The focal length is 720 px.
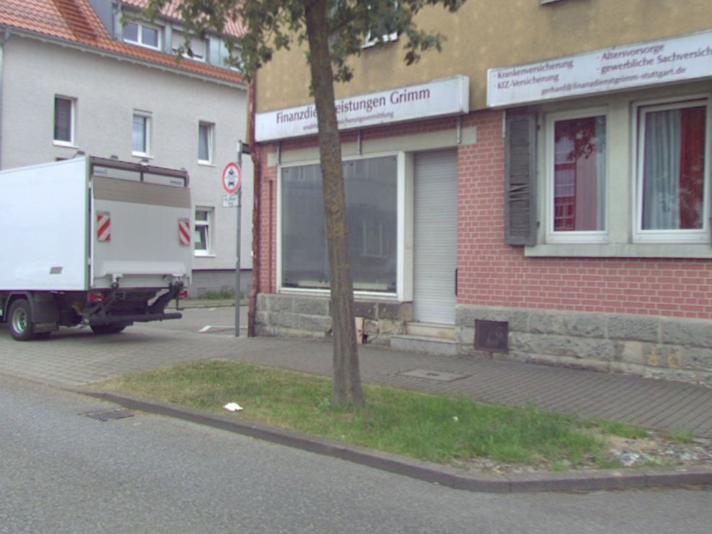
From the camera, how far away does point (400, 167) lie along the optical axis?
1094 cm

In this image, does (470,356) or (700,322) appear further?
(470,356)

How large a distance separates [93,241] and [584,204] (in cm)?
747

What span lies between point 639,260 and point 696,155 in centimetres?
139

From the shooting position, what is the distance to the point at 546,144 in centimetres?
935

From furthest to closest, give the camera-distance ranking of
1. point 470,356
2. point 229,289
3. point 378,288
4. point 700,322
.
1. point 229,289
2. point 378,288
3. point 470,356
4. point 700,322

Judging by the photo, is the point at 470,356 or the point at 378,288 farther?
the point at 378,288

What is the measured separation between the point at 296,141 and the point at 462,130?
3.39 meters

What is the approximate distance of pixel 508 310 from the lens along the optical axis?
9706 millimetres

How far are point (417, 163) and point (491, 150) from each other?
4.82ft

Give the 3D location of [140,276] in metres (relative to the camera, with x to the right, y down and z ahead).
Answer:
(-3.62, 0.15, 11.96)

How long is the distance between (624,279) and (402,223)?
3343mm

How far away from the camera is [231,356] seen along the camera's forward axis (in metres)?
10.5

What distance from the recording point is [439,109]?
10.0 metres

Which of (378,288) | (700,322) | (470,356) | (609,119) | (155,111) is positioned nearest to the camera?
(700,322)

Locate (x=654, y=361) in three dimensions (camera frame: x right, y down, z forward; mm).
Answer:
(3455, 1060, 8380)

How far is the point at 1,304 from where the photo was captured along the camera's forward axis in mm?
12996

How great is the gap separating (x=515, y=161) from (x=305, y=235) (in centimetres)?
422

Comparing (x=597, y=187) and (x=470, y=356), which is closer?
(x=597, y=187)

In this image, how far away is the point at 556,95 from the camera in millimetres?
8856

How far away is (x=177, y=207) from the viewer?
12.8m

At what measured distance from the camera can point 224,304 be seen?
1075 inches

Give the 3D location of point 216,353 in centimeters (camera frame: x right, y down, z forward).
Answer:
(-210, 127, 1080)
